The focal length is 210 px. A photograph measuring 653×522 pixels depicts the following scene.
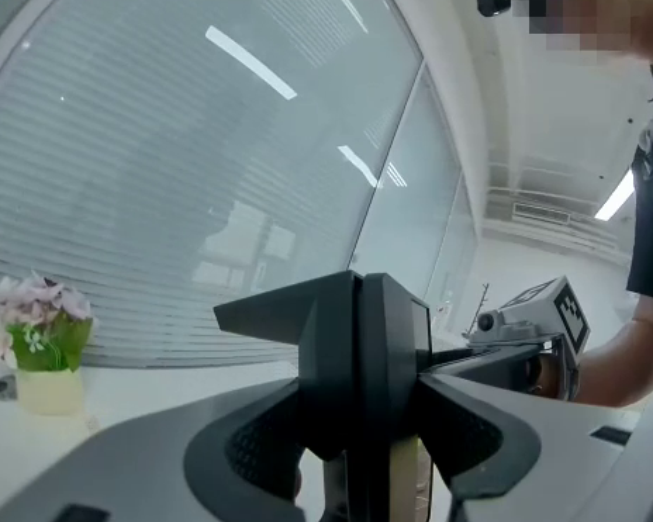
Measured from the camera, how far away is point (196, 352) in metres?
0.500

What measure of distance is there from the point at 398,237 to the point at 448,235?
85.0 cm

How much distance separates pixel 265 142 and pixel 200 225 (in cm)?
25.7

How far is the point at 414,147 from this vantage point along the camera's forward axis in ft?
3.246

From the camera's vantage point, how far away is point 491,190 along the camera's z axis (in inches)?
110.58

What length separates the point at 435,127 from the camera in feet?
3.674

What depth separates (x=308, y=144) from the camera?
0.593 meters

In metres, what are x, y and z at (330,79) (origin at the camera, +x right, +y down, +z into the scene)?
(-0.009, -0.578, 0.572)

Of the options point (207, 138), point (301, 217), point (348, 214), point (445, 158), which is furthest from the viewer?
point (445, 158)

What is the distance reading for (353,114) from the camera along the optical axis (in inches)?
26.49

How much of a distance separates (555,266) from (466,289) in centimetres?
138.8

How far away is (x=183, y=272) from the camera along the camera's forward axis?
0.454m

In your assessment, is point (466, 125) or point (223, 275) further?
point (466, 125)

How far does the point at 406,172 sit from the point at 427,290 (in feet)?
3.051

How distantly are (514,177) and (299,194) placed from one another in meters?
3.767

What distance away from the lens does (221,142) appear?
1.451ft

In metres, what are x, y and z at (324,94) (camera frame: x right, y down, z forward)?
(-0.023, -0.515, 0.577)

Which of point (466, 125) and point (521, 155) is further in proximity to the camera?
point (521, 155)

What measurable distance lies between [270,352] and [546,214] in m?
3.997

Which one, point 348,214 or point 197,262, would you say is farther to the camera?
point 348,214

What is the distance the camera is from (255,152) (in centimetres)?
50.1

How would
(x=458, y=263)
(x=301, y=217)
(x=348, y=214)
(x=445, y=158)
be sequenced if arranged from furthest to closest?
(x=458, y=263), (x=445, y=158), (x=348, y=214), (x=301, y=217)

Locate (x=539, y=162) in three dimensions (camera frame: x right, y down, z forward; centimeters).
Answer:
(287.5, -145.9, 193.4)
